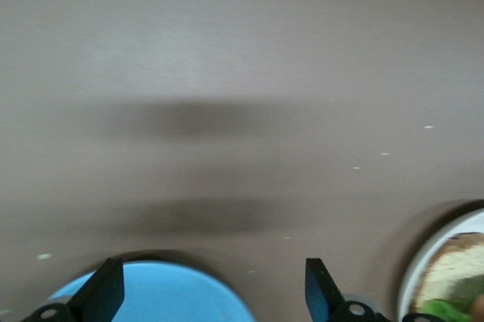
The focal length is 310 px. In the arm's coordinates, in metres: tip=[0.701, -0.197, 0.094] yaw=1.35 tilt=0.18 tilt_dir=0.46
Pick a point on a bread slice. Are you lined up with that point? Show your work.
Bread slice: at (454, 277)
Where the gripper would land: (209, 193)
Error right in the image ≈ 0.227 m
Error up in the image ≈ -0.092 m
Image right, in the arm's axes = (cos(yaw), sin(yaw)) = (cos(1.35), sin(1.35)) = (0.219, 0.976)
Image up, in the arm's axes = (-sin(yaw), cos(yaw)) = (-0.976, 0.219)
Move = error right × image right + error up × image up = 0.227 × (0.219, 0.976) + (-0.092) × (-0.976, 0.219) = (0.140, 0.201) m
Goal = tip + move = (0.701, -0.197) + (0.140, 0.201) = (0.841, 0.004) m
Distance to move = √(0.140² + 0.201²) = 0.245 m
Lined up (within 0.02 m)? 0.245 ≥ 0.02, so no
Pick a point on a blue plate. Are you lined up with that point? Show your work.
Blue plate: at (171, 299)
Where the gripper would land: (209, 193)
Error right in the image ≈ -0.037 m
Error up in the image ≈ -0.093 m
Image right, in the arm's axes = (cos(yaw), sin(yaw)) = (cos(1.35), sin(1.35)) = (0.219, 0.976)
Image up, in the arm's axes = (-sin(yaw), cos(yaw)) = (-0.976, 0.219)
Move = error right × image right + error up × image up = -0.037 × (0.219, 0.976) + (-0.093) × (-0.976, 0.219) = (0.083, -0.056) m
Goal = tip + move = (0.701, -0.197) + (0.083, -0.056) = (0.784, -0.253) m
Distance to move = √(0.083² + (-0.056)²) = 0.100 m
Lined up (within 0.02 m)? 0.100 ≥ 0.02, so no
